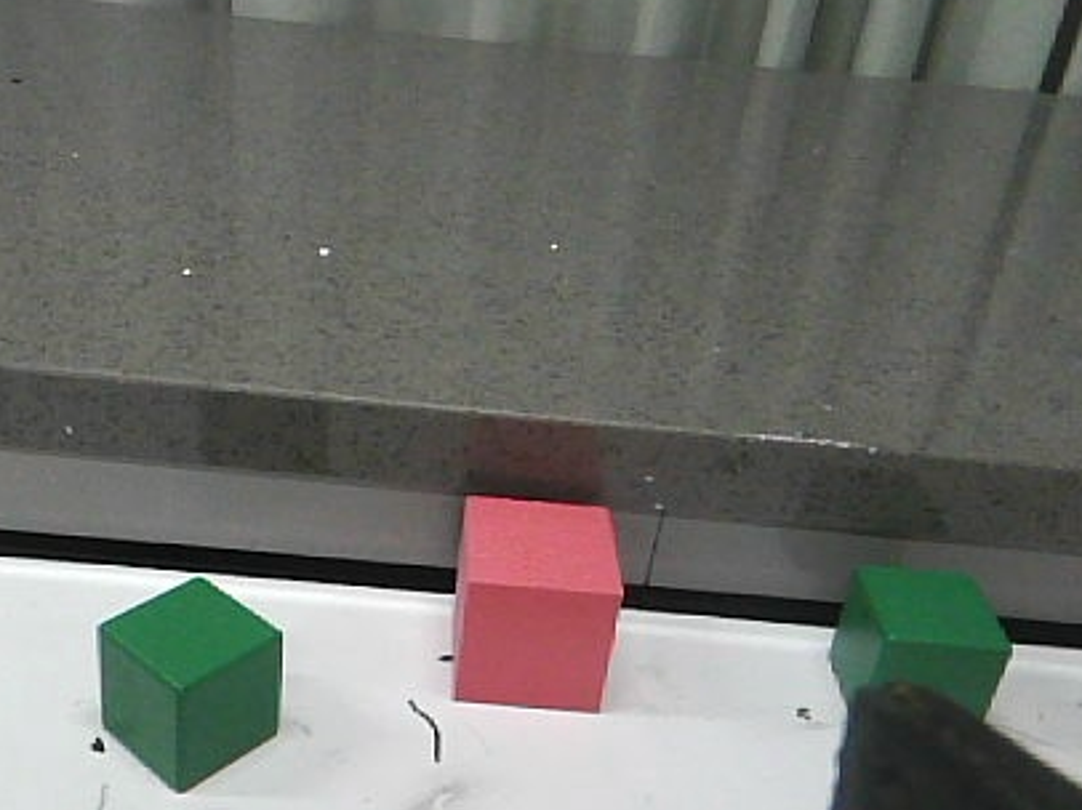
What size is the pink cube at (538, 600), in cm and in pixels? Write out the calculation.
Real span ≈ 8.0 cm
Endpoints: (529, 703), (547, 504)
Apparent span = √((547 − 529)² + (703 − 504)²) = 200 px
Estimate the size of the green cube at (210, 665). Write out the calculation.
Real span ≈ 7.3 cm
Endpoints: (107, 730), (273, 627)
Apparent span = √((273 − 107)² + (730 − 627)²) = 195 px
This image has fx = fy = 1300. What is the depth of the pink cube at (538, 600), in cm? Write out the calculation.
Distance = focal length × real span / apparent span = 1300 × 8.0 / 200 = 52.0 cm
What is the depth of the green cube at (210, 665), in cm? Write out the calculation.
Distance = focal length × real span / apparent span = 1300 × 7.3 / 195 = 48.7 cm
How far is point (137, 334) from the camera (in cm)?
56.3
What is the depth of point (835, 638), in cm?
55.6
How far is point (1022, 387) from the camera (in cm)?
59.1
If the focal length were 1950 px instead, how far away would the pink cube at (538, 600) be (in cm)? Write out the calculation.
Distance = focal length × real span / apparent span = 1950 × 8.0 / 200 = 78.0 cm
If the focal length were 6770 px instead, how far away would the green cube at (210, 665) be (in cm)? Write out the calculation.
Distance = focal length × real span / apparent span = 6770 × 7.3 / 195 = 253.4 cm
